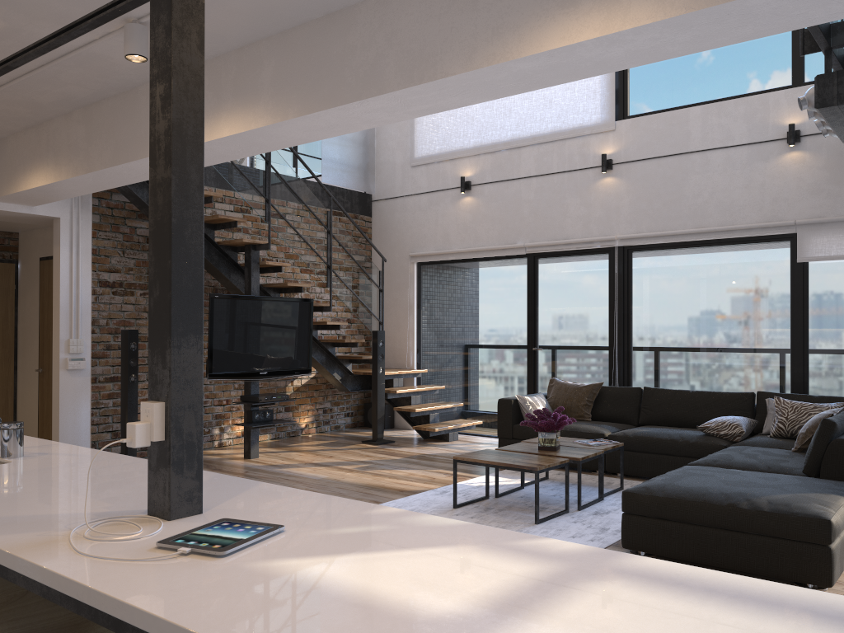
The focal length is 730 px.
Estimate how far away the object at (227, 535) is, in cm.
166.3
